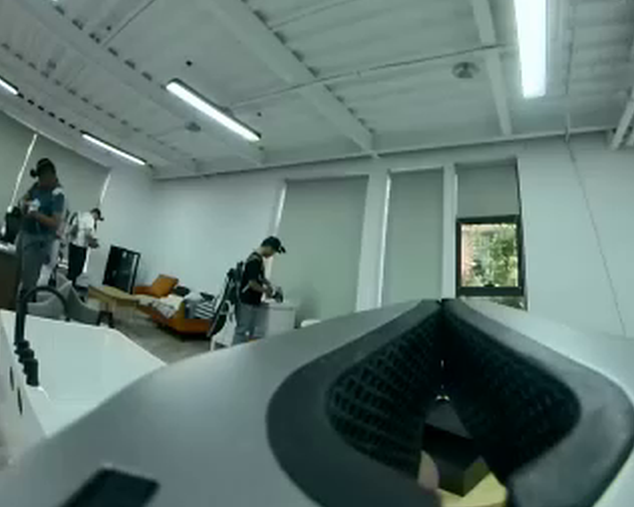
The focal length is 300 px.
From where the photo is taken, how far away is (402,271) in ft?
12.629

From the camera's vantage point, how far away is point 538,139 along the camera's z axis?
8.830 feet

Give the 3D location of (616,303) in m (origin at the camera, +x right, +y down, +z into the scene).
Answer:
(2.892, 0.780, 2.197)

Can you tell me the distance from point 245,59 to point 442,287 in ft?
10.840

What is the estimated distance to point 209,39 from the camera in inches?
99.79

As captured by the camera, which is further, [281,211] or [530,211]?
[281,211]

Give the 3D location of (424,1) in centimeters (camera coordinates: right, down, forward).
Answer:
(61.9, -174.8, 154.7)

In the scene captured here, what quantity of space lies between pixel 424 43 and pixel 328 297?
3444 millimetres

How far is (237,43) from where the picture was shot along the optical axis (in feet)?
8.245

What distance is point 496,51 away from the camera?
157.0cm

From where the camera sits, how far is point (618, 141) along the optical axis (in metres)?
1.916

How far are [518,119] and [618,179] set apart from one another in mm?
1381

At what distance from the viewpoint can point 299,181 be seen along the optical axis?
4955mm

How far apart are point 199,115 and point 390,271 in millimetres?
3242

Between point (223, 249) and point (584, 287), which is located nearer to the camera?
point (584, 287)

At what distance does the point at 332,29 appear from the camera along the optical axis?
208.4cm

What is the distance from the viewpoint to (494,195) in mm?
3167

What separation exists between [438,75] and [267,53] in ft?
5.142

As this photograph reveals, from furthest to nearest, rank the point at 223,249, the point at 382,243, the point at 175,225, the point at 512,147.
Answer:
the point at 175,225, the point at 223,249, the point at 382,243, the point at 512,147

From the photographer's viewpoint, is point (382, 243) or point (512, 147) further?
point (382, 243)

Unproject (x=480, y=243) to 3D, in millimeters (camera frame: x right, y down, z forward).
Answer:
(1894, -36, 3304)

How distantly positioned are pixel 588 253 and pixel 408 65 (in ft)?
8.903

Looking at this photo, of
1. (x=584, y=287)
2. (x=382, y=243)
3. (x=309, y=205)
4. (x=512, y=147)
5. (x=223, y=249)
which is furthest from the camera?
(x=223, y=249)
